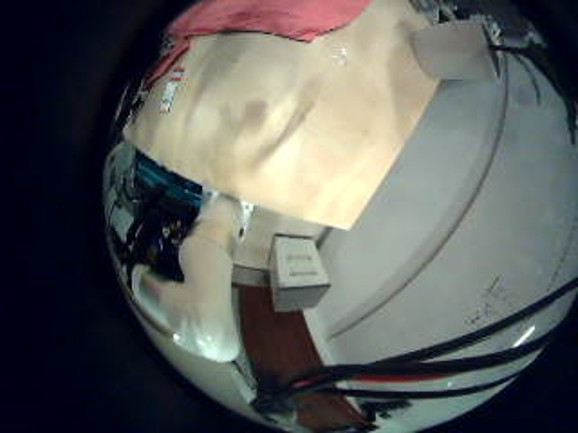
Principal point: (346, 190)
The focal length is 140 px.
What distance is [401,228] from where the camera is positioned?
732 millimetres

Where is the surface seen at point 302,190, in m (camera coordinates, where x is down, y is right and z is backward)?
(-0.001, -0.101, -0.299)

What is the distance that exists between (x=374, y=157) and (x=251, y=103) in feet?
0.973

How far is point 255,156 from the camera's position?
0.224 m

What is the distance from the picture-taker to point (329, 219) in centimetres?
37.1

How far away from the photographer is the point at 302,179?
288mm

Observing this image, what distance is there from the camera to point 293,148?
0.251m

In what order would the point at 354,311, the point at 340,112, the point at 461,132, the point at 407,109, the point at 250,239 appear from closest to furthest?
the point at 340,112 → the point at 407,109 → the point at 461,132 → the point at 354,311 → the point at 250,239

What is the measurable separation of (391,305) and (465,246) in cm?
51.0

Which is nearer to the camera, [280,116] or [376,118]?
[280,116]

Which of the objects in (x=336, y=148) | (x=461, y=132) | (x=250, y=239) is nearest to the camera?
(x=336, y=148)

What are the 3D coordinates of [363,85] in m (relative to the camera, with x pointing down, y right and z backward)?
(-0.227, 0.037, -0.245)

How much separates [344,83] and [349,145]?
13.3cm

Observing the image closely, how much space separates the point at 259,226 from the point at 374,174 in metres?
1.140

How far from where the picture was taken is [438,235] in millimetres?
573

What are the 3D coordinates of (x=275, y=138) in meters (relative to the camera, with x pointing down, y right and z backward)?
(-0.099, -0.135, -0.227)

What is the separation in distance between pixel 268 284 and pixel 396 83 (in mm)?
1948

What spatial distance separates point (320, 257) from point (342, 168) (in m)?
1.145

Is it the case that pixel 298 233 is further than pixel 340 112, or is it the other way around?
pixel 298 233

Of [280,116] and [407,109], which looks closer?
[280,116]

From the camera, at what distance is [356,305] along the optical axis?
75.8 cm

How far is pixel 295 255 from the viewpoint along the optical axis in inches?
40.37

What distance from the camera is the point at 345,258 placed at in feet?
3.200
